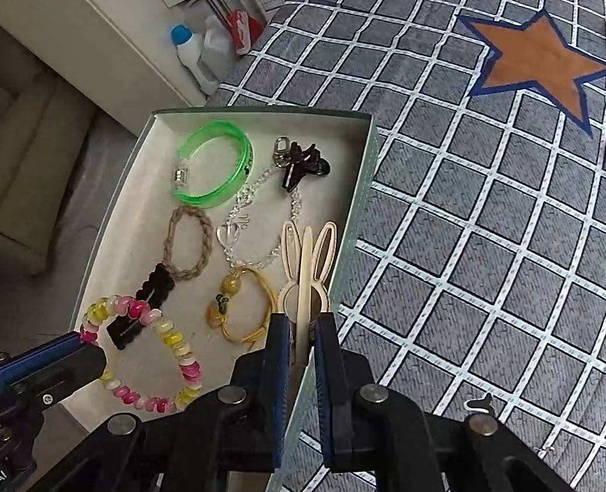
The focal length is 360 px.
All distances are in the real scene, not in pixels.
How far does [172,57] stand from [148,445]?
113.9cm

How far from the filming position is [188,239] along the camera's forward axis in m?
0.278

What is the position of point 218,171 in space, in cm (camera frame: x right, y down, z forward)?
(-7.1, -6.2, 29.0)

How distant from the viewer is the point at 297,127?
26.4 cm

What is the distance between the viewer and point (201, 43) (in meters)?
0.951

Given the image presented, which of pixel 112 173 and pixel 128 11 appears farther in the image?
pixel 112 173

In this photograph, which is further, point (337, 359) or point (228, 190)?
point (228, 190)

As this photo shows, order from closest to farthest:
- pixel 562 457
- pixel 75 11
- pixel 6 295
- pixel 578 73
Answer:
pixel 562 457, pixel 578 73, pixel 75 11, pixel 6 295

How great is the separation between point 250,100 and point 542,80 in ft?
0.863

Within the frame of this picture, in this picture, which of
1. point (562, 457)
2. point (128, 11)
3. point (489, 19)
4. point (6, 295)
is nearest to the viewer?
point (562, 457)

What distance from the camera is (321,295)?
0.128 metres

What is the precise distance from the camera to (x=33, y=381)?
0.113 meters

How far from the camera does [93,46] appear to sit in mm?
725

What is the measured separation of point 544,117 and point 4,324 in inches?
73.82

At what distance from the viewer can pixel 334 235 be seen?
0.435ft

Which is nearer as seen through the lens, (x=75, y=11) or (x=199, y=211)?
(x=199, y=211)

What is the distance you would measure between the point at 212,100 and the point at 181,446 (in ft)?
1.074

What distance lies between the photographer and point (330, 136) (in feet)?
0.848

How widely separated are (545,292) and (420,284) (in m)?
0.085

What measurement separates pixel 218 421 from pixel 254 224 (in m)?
0.202

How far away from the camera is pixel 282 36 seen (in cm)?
31.6

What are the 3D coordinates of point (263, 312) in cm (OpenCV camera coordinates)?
(-2.6, 4.5, 23.9)

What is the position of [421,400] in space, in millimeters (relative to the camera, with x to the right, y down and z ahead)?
(72, 95, 195)
